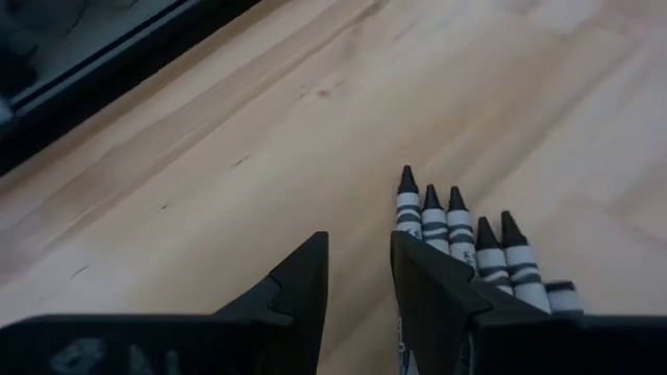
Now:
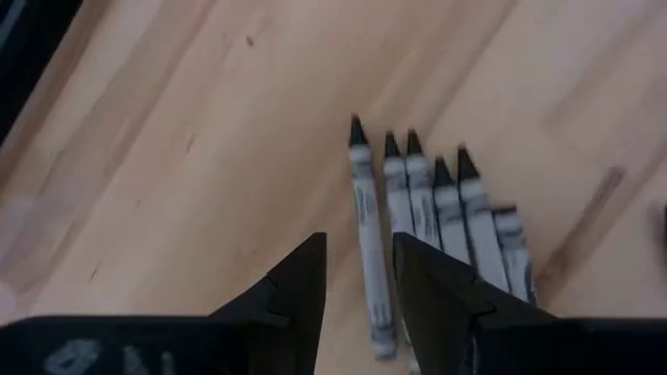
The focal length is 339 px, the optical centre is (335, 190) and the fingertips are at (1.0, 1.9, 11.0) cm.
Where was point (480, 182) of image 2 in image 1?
[529, 250]
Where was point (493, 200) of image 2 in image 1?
[546, 276]
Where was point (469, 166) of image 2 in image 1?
[515, 230]
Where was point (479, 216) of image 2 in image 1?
[529, 286]
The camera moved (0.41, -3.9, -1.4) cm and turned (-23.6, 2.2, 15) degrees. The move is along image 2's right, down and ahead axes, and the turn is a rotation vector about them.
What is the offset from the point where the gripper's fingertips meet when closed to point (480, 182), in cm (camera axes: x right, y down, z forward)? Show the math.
Same point in image 1: (529, 250)
Lens distortion: small
With the camera's turn undone = (529, 250) rotated by (23.6, -2.2, -15) degrees = (510, 57)
Parallax in y = 57 - 182 = -125 px
Pixels from centre = 57 - 190 = -133 px
Depth = (focal length * move down - pixels from centre * move ahead) / parallax = (339 * (-3.9) - (-133) * (-1.4)) / (-125) = (-1322.1 - 186.2) / (-125) = -1508.3 / (-125) = 12.1 cm
Right of the camera = (x - centre x) * depth / focal length = (480 - 335) * 12.1 / 339 = 5.2 cm
Down from the camera = (y - centre y) * depth / focal length = (182 - 190) * 12.1 / 339 = -0.3 cm
From the fingertips = (right, down, depth) - fingertips = (5.2, -0.3, 12.1) - (1.0, 1.9, 11.0) = (4.2, -2.2, 1.1) cm
Is that point where the fingertips would close? no
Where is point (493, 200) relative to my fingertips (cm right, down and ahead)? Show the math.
Same point in image 1: (546, 276)
Lens distortion: small
With the camera's turn undone = (546, 276) rotated by (23.6, -2.2, -15) degrees = (528, 80)
Parallax in y = 80 - 200 = -120 px
Pixels from centre = 80 - 190 = -110 px
Depth = (focal length * move down - pixels from centre * move ahead) / parallax = (339 * (-3.9) - (-110) * (-1.4)) / (-120) = (-1322.1 - 154) / (-120) = -1476.1 / (-120) = 12.3 cm
Right of the camera = (x - centre x) * depth / focal length = (493 - 335) * 12.3 / 339 = 5.7 cm
Down from the camera = (y - centre y) * depth / focal length = (200 - 190) * 12.3 / 339 = 0.4 cm
From the fingertips = (right, down, depth) - fingertips = (5.7, 0.4, 12.3) - (1.0, 1.9, 11.0) = (4.7, -1.5, 1.3) cm
Is that point where the fingertips would close? no
